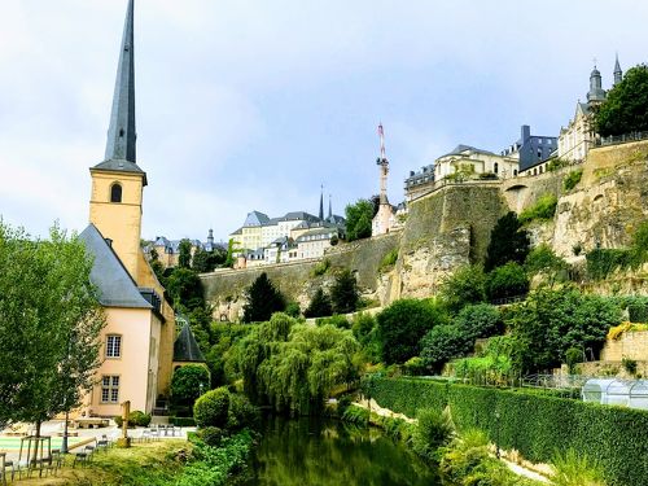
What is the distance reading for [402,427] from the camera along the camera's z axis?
3224cm

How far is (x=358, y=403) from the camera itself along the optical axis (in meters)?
42.2

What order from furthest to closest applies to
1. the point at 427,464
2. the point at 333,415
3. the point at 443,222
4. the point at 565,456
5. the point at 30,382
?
the point at 443,222, the point at 333,415, the point at 427,464, the point at 565,456, the point at 30,382

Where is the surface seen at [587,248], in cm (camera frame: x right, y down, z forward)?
(1674, 34, 4266)

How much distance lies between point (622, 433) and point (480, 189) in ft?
146

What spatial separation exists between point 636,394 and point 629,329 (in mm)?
11071

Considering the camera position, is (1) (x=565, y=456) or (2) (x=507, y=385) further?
(2) (x=507, y=385)

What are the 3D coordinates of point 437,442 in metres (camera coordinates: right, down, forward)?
(4.38, 7.71, 25.83)

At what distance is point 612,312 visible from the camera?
90.2 feet

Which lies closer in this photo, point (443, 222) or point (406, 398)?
point (406, 398)

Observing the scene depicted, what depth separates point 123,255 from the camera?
124 feet

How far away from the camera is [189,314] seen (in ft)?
223

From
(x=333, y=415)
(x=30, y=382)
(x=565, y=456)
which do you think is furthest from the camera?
(x=333, y=415)

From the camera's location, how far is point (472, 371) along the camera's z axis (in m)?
30.8

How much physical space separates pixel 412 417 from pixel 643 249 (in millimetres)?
14149

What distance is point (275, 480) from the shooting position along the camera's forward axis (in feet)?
74.0

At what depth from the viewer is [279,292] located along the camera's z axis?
75.6 meters

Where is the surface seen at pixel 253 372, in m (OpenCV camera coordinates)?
(-4.33, 7.97, 41.43)

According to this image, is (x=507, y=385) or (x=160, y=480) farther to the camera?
(x=507, y=385)

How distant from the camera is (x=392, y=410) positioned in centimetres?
3658

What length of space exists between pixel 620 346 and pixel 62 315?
67.2ft

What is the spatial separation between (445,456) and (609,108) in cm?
3492

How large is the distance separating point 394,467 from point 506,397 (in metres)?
5.55
